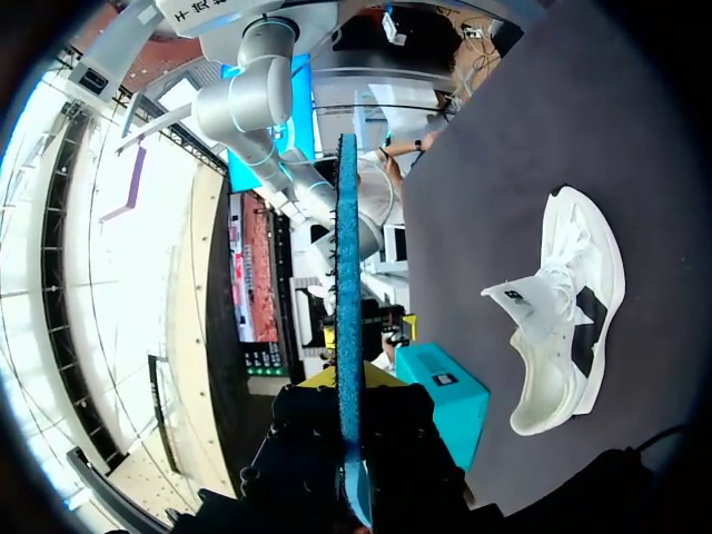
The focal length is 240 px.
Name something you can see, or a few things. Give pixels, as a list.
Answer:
- insole [347, 313]

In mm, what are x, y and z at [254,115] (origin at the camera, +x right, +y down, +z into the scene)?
(-165, -262, 302)

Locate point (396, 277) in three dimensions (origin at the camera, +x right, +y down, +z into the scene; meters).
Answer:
(0.588, 0.069, 3.199)

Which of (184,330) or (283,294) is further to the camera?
(283,294)

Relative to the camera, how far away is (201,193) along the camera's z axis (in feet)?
16.356

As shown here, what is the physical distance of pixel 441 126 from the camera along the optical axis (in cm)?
172.8

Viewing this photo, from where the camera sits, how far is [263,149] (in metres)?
0.490

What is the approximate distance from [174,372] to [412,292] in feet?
18.893

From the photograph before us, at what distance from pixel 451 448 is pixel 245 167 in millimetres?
1856

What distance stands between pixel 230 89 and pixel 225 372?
6.860 metres

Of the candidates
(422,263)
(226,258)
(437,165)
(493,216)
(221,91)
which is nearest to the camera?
(221,91)

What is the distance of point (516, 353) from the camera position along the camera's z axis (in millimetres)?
332

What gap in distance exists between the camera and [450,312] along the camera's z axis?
0.631m

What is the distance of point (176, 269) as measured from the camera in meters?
4.431

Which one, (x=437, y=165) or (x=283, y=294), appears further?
(x=283, y=294)

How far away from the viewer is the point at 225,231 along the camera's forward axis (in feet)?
19.737

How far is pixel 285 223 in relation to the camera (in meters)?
7.184

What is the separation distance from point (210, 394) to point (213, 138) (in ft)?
20.776
